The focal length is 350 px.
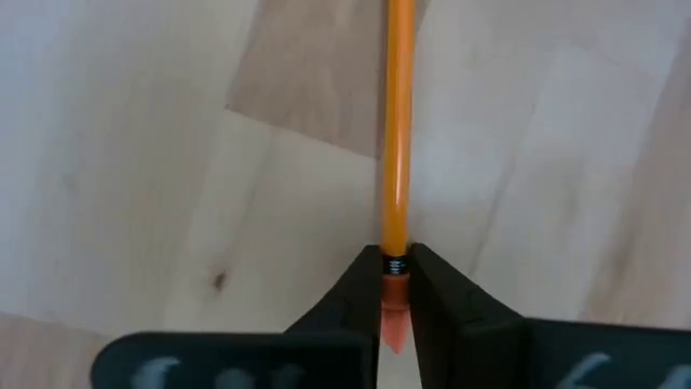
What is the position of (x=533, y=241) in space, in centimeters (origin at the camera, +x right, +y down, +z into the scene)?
(5.8, 1.4, 11.1)

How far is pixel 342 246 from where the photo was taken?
0.101 meters

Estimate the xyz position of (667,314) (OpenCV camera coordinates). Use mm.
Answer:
(114, 42, 125)

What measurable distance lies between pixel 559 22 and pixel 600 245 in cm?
7.2

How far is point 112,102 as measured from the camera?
8.5 cm

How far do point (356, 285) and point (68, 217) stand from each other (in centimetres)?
7.6

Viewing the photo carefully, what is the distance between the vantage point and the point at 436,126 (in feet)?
0.326

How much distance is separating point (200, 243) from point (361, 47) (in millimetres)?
68

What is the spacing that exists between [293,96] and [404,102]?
29 mm

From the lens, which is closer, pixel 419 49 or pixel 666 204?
pixel 419 49

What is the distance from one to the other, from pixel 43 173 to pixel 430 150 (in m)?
0.100

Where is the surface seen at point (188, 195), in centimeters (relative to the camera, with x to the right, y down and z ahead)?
(-4.3, -0.1, 9.2)

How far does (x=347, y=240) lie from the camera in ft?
0.331

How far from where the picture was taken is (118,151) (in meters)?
0.087

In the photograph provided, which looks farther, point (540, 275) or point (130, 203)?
point (540, 275)

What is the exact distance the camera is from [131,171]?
88mm

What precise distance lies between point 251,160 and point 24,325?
0.073 m

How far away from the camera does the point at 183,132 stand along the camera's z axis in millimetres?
89

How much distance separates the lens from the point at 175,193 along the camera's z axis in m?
0.091

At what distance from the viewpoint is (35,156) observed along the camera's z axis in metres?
0.084

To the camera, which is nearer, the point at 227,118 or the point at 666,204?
the point at 227,118
